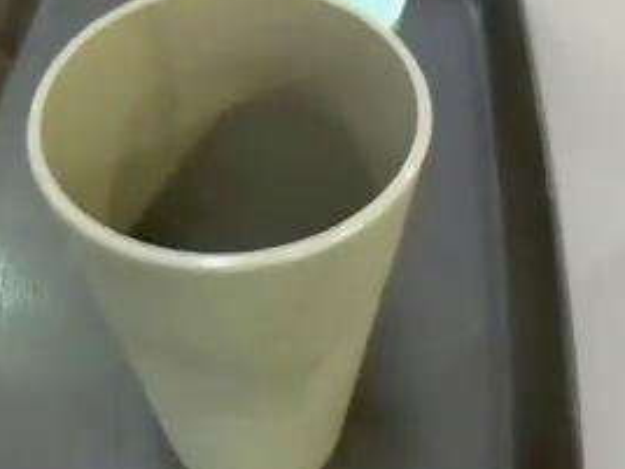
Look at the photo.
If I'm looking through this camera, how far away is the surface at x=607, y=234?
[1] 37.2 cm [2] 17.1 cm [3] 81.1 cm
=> 1
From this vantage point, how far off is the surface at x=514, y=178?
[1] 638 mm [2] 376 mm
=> 2
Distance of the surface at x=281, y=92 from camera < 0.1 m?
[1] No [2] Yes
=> 1
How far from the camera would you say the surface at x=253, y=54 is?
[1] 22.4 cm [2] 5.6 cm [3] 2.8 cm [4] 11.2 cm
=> 1
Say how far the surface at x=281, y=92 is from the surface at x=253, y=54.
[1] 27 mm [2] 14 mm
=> 2
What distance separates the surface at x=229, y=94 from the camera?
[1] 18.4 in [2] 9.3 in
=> 2
